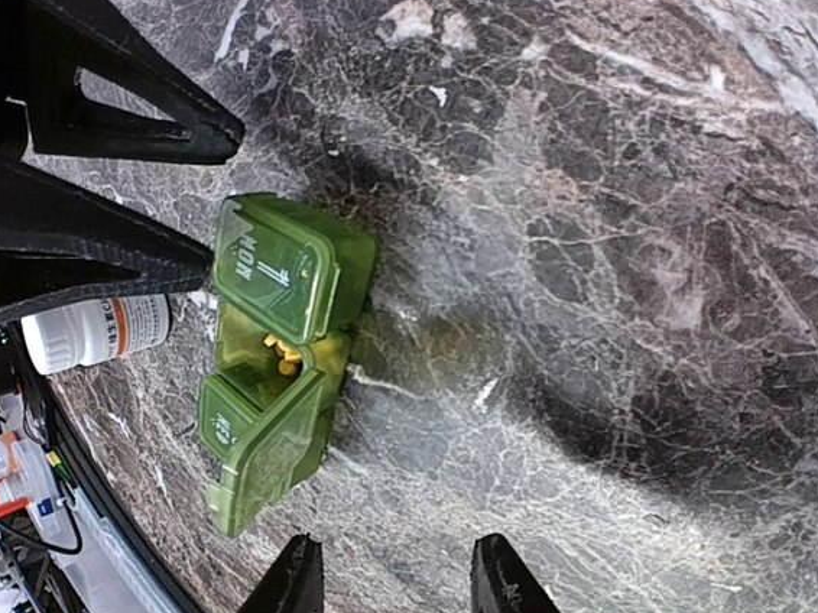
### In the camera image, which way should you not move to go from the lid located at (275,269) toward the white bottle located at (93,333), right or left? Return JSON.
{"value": "right"}

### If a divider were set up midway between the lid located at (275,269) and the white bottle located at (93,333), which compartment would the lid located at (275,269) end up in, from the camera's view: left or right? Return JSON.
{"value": "right"}

